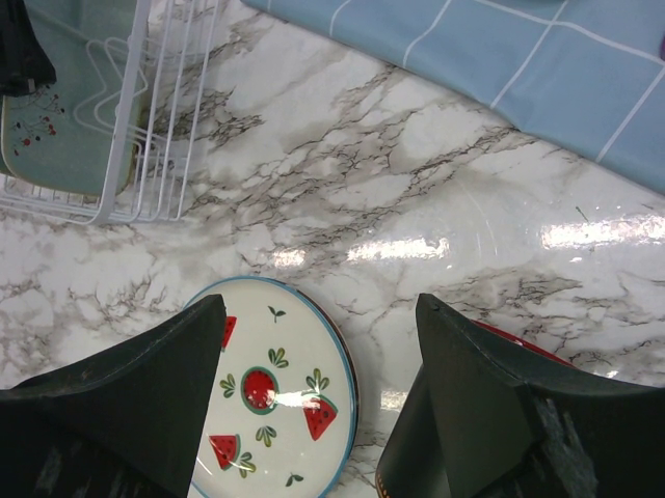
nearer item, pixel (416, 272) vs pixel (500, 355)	Pixel (500, 355)
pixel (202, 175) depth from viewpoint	17 inches
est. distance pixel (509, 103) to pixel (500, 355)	10 inches
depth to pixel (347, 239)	14 inches
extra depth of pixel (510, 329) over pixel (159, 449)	8 inches
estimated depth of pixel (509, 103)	12 inches
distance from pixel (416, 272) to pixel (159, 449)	10 inches
